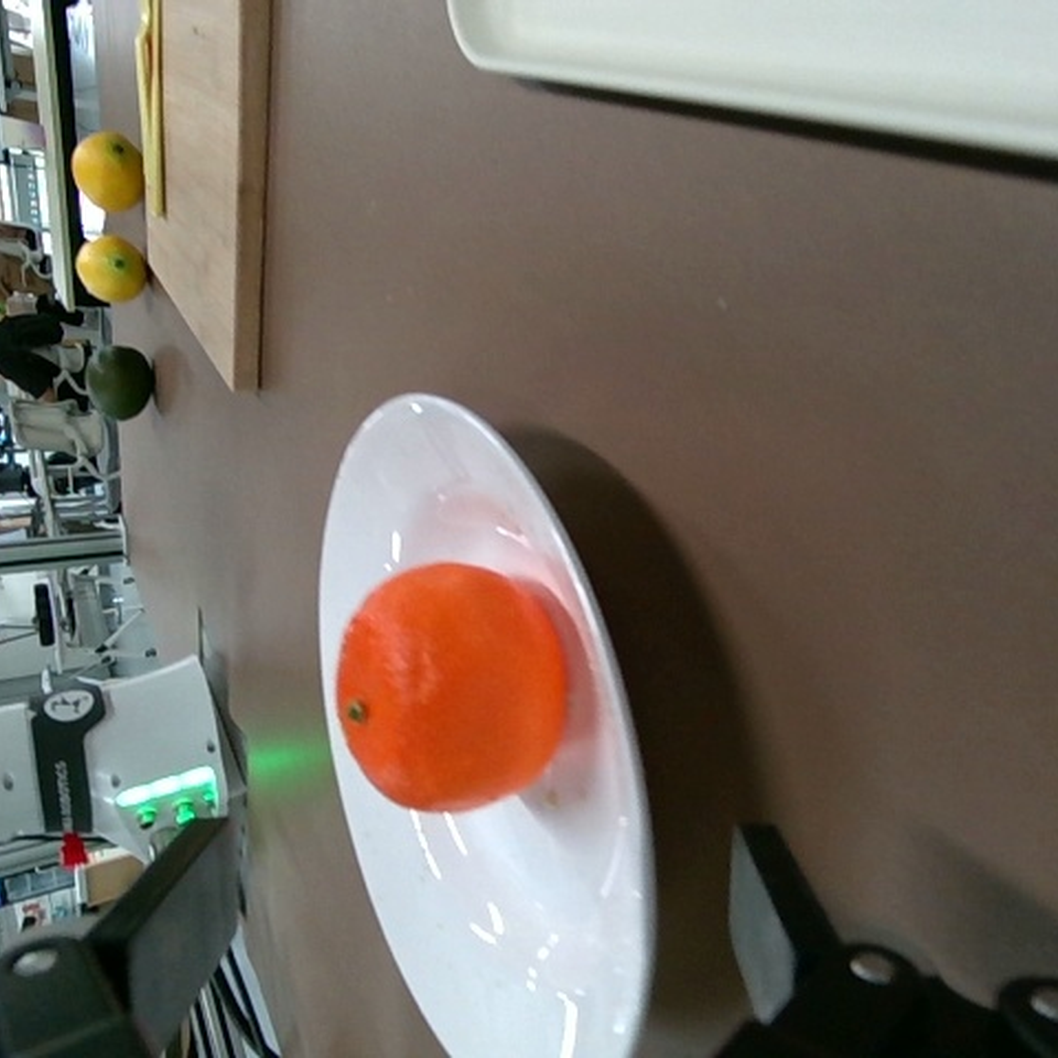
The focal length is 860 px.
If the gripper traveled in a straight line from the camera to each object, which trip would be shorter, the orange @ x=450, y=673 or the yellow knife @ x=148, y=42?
The orange.
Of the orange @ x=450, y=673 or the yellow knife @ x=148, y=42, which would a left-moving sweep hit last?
The yellow knife.
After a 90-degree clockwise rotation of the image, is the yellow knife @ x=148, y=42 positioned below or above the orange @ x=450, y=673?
Above.
